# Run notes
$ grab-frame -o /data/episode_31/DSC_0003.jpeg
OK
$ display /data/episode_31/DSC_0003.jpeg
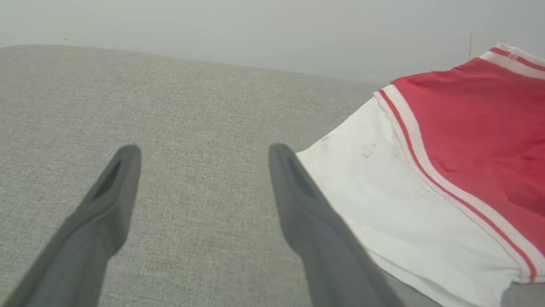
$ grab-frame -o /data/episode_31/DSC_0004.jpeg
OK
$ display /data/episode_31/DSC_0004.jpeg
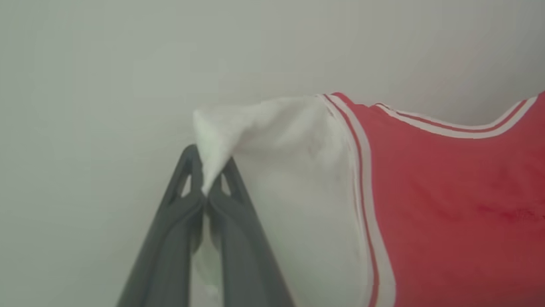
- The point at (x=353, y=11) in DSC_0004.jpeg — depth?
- The depth is 0.258 m.
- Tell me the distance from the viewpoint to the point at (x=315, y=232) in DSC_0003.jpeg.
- Around 0.077 m.
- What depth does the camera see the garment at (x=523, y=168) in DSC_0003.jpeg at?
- 0.255 m, roughly.
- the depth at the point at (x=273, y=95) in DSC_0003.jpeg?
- Approximately 0.348 m.
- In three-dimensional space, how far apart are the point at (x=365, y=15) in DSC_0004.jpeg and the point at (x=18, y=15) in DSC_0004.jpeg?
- 0.255 m
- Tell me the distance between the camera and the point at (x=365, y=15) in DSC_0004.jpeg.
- The point at (x=365, y=15) in DSC_0004.jpeg sits about 0.264 m away.
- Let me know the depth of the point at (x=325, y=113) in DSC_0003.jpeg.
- Roughly 0.330 m.
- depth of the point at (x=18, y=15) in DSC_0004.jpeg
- The point at (x=18, y=15) in DSC_0004.jpeg sits about 0.184 m away.
